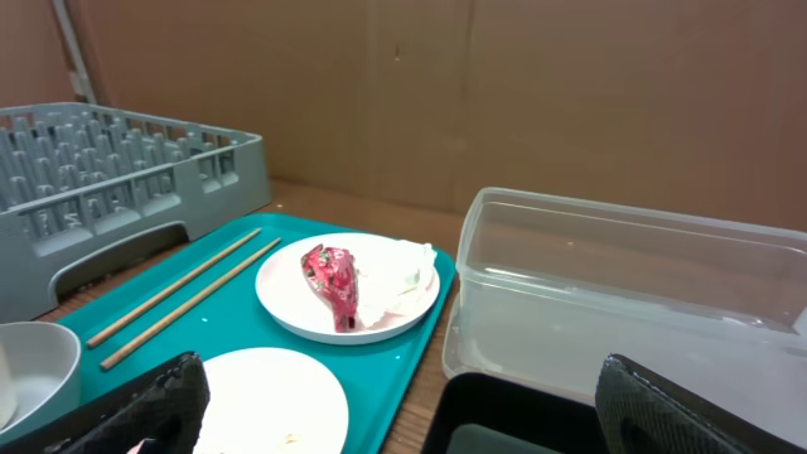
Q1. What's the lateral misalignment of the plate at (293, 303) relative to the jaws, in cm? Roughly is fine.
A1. left: 11

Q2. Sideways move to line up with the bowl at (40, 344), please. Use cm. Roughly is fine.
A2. left: 27

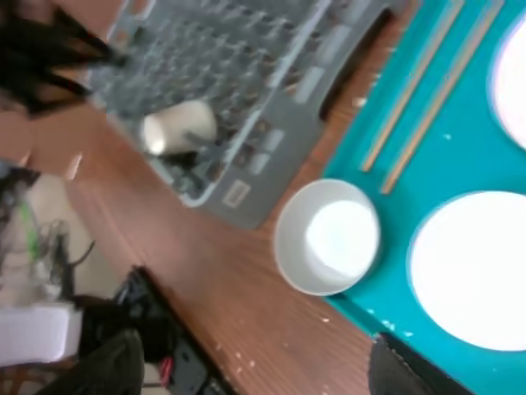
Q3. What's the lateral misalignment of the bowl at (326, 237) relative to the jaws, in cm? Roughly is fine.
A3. right: 8

